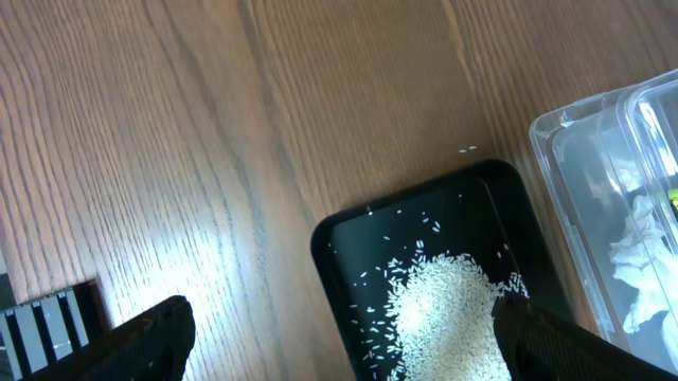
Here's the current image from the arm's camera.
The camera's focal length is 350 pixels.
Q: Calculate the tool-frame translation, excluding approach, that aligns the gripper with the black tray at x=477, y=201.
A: 12.8 centimetres to the right; 7.8 centimetres down
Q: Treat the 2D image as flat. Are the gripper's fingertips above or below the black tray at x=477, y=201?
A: below
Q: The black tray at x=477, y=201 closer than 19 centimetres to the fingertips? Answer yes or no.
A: no
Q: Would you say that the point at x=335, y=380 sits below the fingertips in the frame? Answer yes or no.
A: yes
